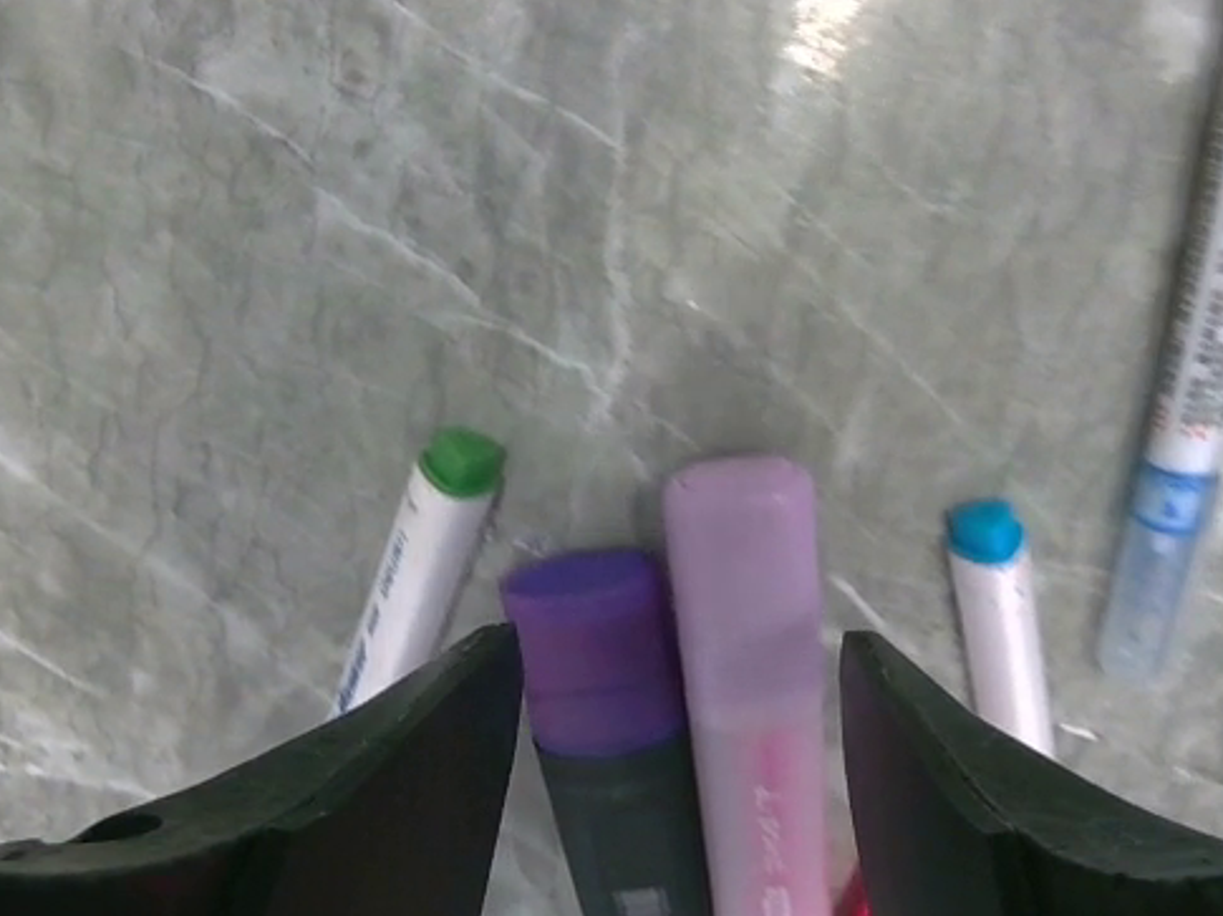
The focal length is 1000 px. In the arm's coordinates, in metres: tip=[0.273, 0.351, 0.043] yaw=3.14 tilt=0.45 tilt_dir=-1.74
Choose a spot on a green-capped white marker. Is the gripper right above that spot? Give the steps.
Green-capped white marker: at (419, 581)
Going straight down, the gripper lands at: (671, 610)
Error right in the picture ≈ -0.041 m
Error up in the picture ≈ 0.005 m
Picture right, in the arm's axes = (cos(yaw), sin(yaw)) = (cos(3.14), sin(3.14)) = (-1.000, 0.002)
Picture up, in the arm's axes = (-sin(yaw), cos(yaw)) = (-0.002, -1.000)
Move = error right · picture right + error up · picture up = -0.041 · (-1.000, 0.002) + 0.005 · (-0.002, -1.000) = (0.041, -0.005) m
New position = tip + move = (0.273, 0.351) + (0.041, -0.005) = (0.314, 0.346) m
Distance to move = √(0.041² + (-0.005)²) = 0.041 m
Lined up (within 0.02 m)? 0.041 ≥ 0.02, so no
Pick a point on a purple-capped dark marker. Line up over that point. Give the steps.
Purple-capped dark marker: at (608, 773)
Going straight down, the gripper lands at: (671, 610)
Error right in the picture ≈ -0.012 m
Error up in the picture ≈ -0.031 m
Picture right, in the arm's axes = (cos(yaw), sin(yaw)) = (cos(3.14), sin(3.14)) = (-1.000, 0.002)
Picture up, in the arm's axes = (-sin(yaw), cos(yaw)) = (-0.002, -1.000)
Move = error right · picture right + error up · picture up = -0.012 · (-1.000, 0.002) + (-0.031) · (-0.002, -1.000) = (0.012, 0.031) m
New position = tip + move = (0.273, 0.351) + (0.012, 0.031) = (0.285, 0.382) m
Distance to move = √(0.012² + 0.031²) = 0.033 m
Lined up before the move (within 0.02 m)? 0.033 ≥ 0.02, so no
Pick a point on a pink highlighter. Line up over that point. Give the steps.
Pink highlighter: at (747, 722)
Going straight down, the gripper lands at: (671, 610)
Error right in the picture ≈ 0.012 m
Error up in the picture ≈ -0.021 m
Picture right, in the arm's axes = (cos(yaw), sin(yaw)) = (cos(3.14), sin(3.14)) = (-1.000, 0.002)
Picture up, in the arm's axes = (-sin(yaw), cos(yaw)) = (-0.002, -1.000)
Move = error right · picture right + error up · picture up = 0.012 · (-1.000, 0.002) + (-0.021) · (-0.002, -1.000) = (-0.012, 0.021) m
New position = tip + move = (0.273, 0.351) + (-0.012, 0.021) = (0.261, 0.372) m
Distance to move = √((-0.012)² + 0.021²) = 0.024 m
Lined up before the move (within 0.02 m)? 0.024 ≥ 0.02, so no
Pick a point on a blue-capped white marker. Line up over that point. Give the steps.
Blue-capped white marker: at (999, 619)
Going straight down, the gripper lands at: (671, 610)
Error right in the picture ≈ 0.056 m
Error up in the picture ≈ -0.006 m
Picture right, in the arm's axes = (cos(yaw), sin(yaw)) = (cos(3.14), sin(3.14)) = (-1.000, 0.002)
Picture up, in the arm's axes = (-sin(yaw), cos(yaw)) = (-0.002, -1.000)
Move = error right · picture right + error up · picture up = 0.056 · (-1.000, 0.002) + (-0.006) · (-0.002, -1.000) = (-0.056, 0.006) m
New position = tip + move = (0.273, 0.351) + (-0.056, 0.006) = (0.217, 0.357) m
Distance to move = √((-0.056)² + 0.006²) = 0.056 m
Lined up before the move (within 0.02 m)? 0.056 ≥ 0.02, so no
